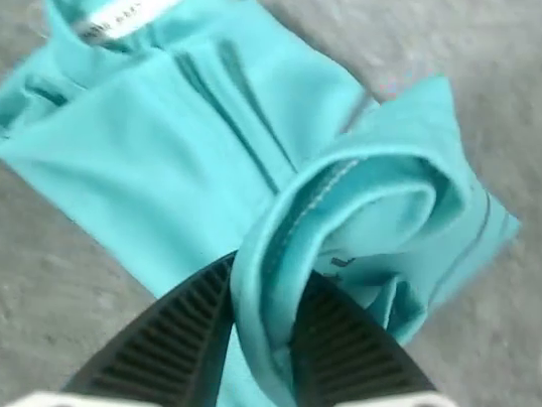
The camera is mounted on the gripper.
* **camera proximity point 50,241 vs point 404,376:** point 404,376
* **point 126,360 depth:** 0.089 meters
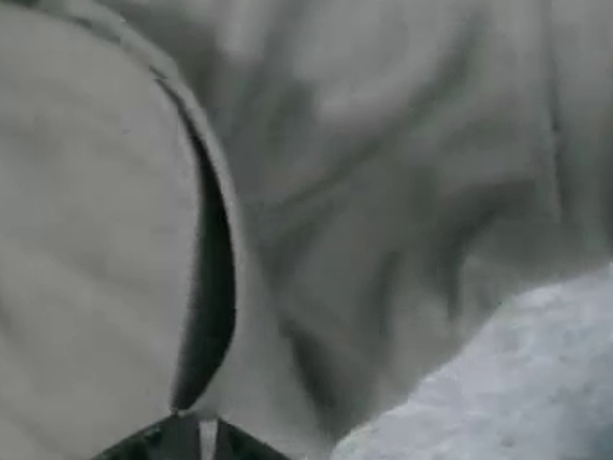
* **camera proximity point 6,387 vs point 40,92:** point 40,92
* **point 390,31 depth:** 0.152 meters
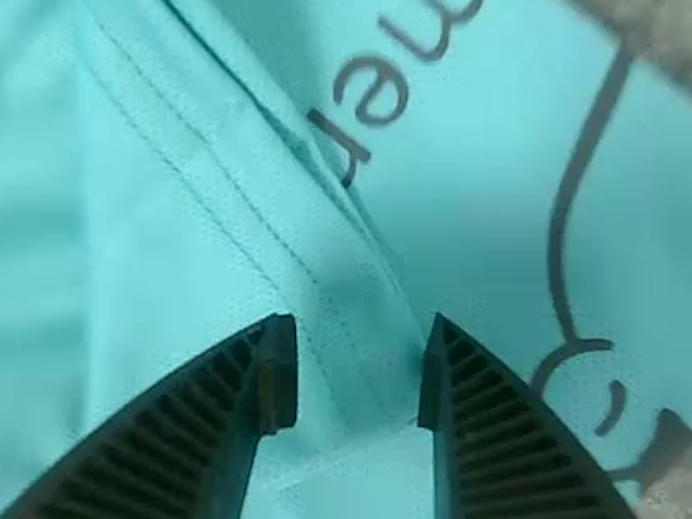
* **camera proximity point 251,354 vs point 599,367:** point 251,354
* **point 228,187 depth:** 0.139 meters
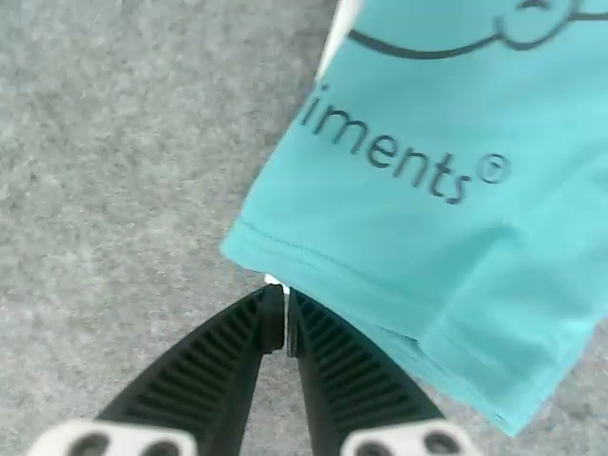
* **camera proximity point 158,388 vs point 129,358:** point 158,388
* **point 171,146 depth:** 0.204 meters
